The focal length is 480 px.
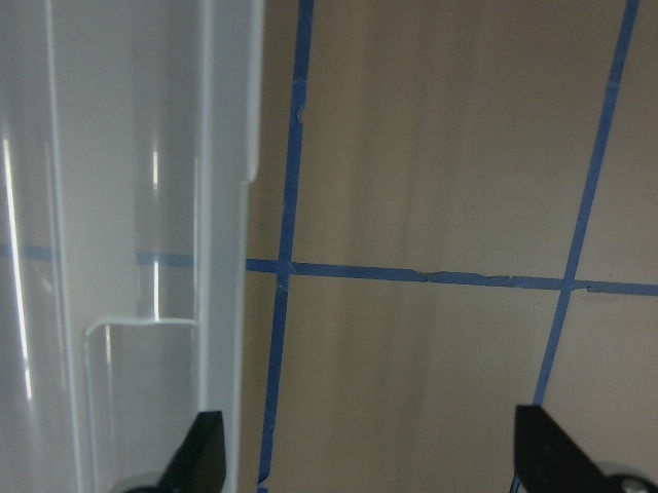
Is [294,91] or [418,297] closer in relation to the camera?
[294,91]

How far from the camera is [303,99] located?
332 mm

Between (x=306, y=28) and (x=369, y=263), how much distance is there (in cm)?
17.4

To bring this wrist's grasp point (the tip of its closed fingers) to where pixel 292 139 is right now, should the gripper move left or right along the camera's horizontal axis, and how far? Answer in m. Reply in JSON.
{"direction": "left", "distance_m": 0.039}

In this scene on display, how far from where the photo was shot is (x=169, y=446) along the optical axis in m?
0.39

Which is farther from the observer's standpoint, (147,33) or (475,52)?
(475,52)

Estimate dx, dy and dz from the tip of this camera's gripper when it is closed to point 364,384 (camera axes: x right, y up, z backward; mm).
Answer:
(16, -58, -241)

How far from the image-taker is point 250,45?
0.32 metres

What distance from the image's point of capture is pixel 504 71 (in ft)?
1.13

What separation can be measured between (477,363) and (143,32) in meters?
0.36

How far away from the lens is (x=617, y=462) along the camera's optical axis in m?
0.46

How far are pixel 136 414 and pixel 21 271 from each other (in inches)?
5.52

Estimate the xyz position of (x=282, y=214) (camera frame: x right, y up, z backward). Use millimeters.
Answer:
(-36, 24, -352)

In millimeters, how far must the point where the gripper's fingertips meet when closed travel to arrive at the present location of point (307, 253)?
212

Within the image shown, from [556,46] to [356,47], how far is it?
146 millimetres

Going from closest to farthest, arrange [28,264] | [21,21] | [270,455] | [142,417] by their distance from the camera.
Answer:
[21,21]
[28,264]
[142,417]
[270,455]

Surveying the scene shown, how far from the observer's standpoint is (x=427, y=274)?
14.98 inches

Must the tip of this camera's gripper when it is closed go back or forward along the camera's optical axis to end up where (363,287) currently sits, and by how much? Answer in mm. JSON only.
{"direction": "forward", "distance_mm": 217}

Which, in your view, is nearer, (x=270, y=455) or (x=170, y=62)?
(x=170, y=62)

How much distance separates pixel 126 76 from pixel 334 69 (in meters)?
0.14

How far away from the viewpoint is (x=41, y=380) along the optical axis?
364 mm

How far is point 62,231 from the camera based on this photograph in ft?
1.10

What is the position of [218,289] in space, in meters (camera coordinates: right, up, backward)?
(-0.085, -0.032, -0.362)

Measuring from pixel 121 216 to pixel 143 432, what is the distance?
0.18 m

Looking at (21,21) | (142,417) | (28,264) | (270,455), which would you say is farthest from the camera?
(270,455)

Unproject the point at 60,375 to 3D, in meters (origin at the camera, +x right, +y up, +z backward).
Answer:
(-0.208, -0.099, -0.365)

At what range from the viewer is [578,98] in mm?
356
